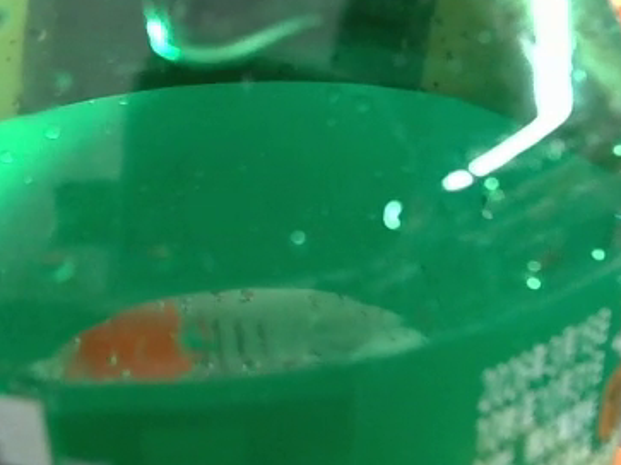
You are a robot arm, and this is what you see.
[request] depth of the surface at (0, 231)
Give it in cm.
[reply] Somewhere near 3.7 cm.
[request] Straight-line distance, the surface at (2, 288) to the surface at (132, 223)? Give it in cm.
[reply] Roughly 0.8 cm.
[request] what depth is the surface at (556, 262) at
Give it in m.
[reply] The camera is 0.042 m from the surface at (556, 262).
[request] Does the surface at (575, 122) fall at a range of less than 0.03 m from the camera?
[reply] No
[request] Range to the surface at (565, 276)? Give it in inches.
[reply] 1.6 in or so.
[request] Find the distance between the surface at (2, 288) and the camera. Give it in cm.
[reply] Depth: 3.6 cm.
